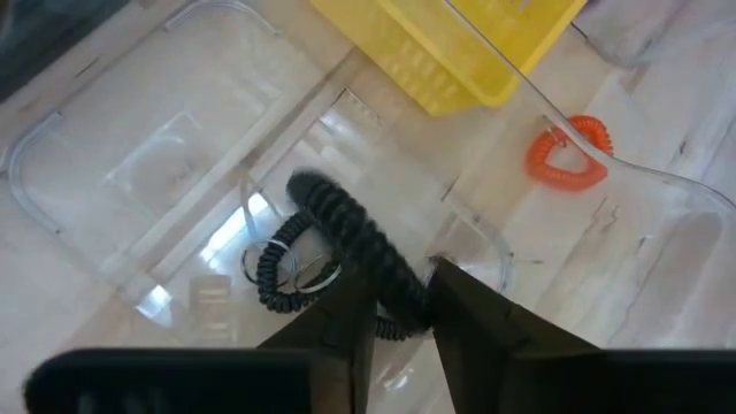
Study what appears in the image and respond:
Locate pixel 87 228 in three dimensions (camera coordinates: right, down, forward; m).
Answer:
(-0.129, 0.008, 0.168)

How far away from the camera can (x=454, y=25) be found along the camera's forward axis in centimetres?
21.4

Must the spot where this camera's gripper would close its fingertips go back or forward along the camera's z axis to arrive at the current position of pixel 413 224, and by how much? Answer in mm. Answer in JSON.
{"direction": "forward", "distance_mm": 94}

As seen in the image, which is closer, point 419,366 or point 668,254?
point 419,366

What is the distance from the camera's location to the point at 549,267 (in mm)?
219

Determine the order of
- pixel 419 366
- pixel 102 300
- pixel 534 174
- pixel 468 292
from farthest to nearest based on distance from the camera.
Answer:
pixel 534 174
pixel 419 366
pixel 102 300
pixel 468 292

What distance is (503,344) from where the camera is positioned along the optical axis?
60mm

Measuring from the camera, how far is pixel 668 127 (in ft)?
0.831

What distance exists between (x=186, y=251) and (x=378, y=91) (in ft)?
0.426

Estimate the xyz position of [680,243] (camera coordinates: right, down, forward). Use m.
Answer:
(0.205, 0.022, 0.243)

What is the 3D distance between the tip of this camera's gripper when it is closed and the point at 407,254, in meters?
0.091

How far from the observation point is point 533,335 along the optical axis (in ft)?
0.205

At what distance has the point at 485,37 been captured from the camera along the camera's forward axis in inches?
8.67

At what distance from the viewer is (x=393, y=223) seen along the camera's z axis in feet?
0.658

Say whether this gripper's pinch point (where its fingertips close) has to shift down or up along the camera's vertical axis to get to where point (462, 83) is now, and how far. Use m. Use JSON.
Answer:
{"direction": "up", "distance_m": 0.074}

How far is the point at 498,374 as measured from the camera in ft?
0.202

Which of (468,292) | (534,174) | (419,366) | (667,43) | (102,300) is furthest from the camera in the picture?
(667,43)

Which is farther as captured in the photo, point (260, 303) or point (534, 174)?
point (534, 174)

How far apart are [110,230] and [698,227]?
0.350m

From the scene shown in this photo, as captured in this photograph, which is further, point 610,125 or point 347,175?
point 610,125

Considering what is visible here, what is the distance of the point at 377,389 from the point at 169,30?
21.0cm

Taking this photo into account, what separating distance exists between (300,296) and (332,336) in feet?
0.370

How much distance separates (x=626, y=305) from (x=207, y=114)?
266 millimetres

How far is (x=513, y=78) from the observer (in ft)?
0.529

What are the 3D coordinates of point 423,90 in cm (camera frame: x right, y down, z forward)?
(2.7, -6.2, 19.1)

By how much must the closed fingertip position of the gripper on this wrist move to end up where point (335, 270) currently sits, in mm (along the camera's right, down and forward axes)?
(-27, 10, 72)
